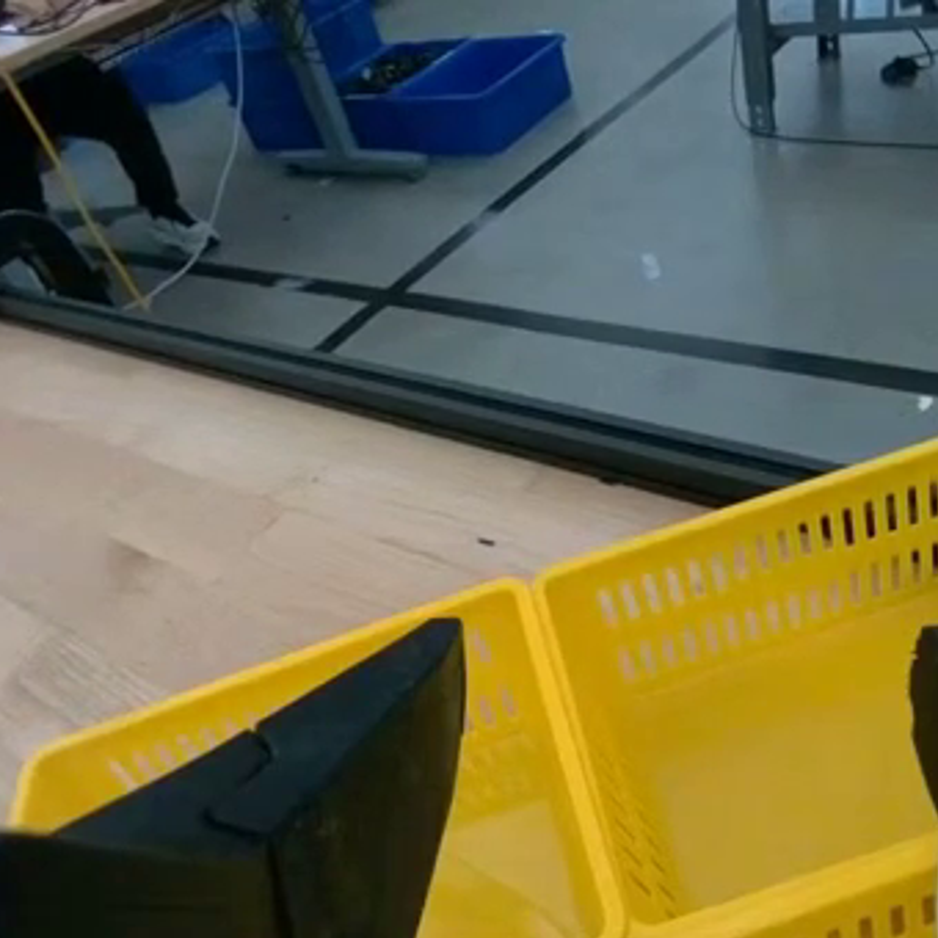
(1) Which ways, and how much each, should the gripper shift so its fingertips land on the yellow compartmented bin at [520, 928], in inches? Roughly is fine. Don't use digits.
Solution: left: one inch / down: six inches / forward: four inches
